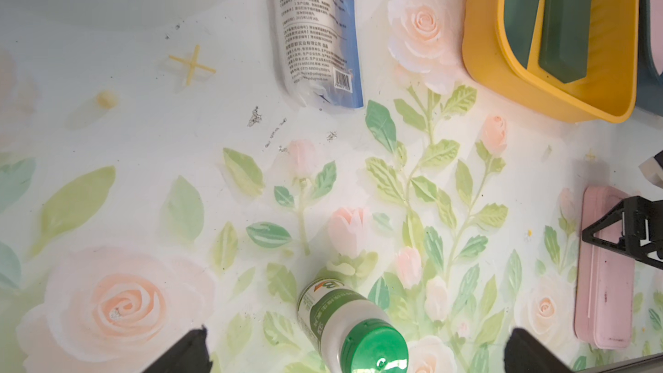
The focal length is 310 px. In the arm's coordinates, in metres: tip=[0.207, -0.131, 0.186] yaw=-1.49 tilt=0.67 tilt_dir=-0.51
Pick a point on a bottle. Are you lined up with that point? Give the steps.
Bottle: at (359, 343)
Going straight down, the gripper lands at: (274, 252)
Gap right in the picture ≈ 0.033 m
Gap up in the picture ≈ -0.035 m
Picture right, in the arm's axes = (cos(yaw), sin(yaw)) = (cos(-1.49), sin(-1.49)) = (0.081, -0.997)
Picture up, in the arm's axes = (-sin(yaw), cos(yaw)) = (0.997, 0.081)
Move = gap right · picture right + gap up · picture up = 0.033 · (0.081, -0.997) + (-0.035) · (0.997, 0.081) = (-0.032, -0.036) m
New position = tip + move = (0.207, -0.131) + (-0.032, -0.036) = (0.175, -0.167) m
Distance to move = √((-0.032)² + (-0.036)²) = 0.048 m
Lined up (within 0.02 m)? 0.048 ≥ 0.02, so no
